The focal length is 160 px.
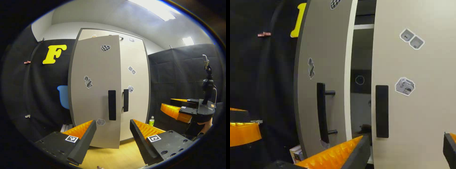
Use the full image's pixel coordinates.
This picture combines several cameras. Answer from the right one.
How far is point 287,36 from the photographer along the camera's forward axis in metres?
0.982

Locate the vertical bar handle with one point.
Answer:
(321, 114)

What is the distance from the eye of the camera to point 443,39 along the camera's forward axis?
30.5 centimetres

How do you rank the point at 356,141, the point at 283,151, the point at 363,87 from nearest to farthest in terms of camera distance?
1. the point at 356,141
2. the point at 363,87
3. the point at 283,151

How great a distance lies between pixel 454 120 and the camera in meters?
0.300

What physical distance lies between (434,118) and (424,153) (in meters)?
0.118

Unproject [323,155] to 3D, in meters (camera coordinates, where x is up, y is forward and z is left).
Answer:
(-0.064, 0.118, 0.021)

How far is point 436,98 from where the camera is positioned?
31.9cm

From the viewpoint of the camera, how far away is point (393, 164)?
1.244ft

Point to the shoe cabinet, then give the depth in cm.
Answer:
(422, 81), 33.2 cm

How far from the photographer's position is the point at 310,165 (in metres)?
0.102

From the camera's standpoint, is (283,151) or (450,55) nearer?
(450,55)

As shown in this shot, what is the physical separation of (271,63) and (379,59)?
812 millimetres

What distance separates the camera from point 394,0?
358 mm

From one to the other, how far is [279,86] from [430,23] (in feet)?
2.982

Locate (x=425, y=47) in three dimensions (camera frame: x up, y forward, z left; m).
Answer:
(0.099, 0.326, -0.190)

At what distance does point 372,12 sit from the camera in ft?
2.165

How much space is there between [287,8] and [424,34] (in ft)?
3.534

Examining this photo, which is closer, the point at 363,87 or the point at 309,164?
the point at 309,164
